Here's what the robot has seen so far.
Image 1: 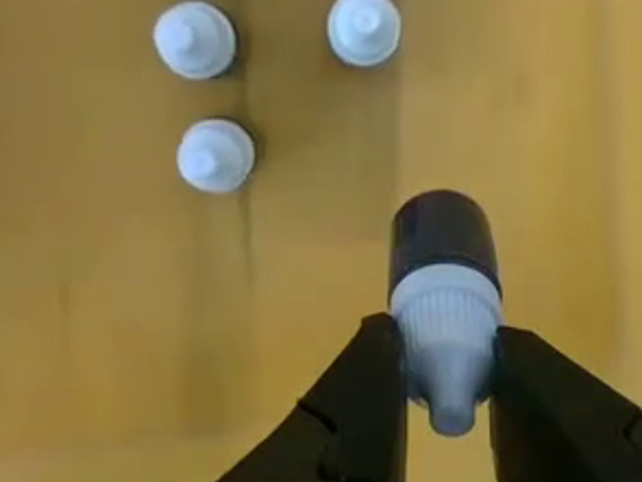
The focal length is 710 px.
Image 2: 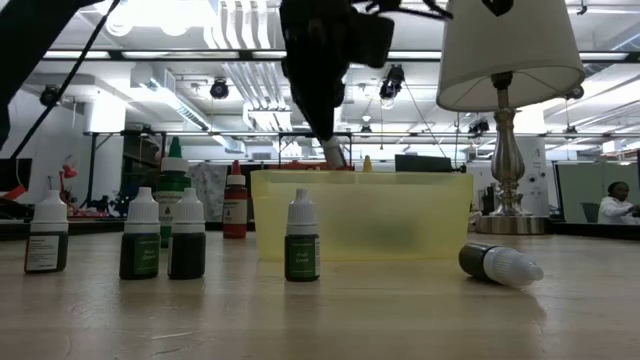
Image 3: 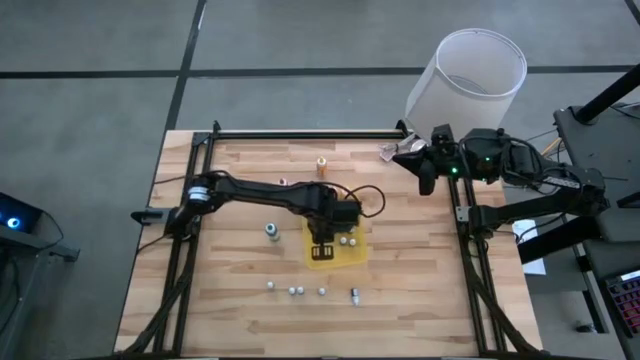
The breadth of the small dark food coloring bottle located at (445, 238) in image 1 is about 0.6 inches.
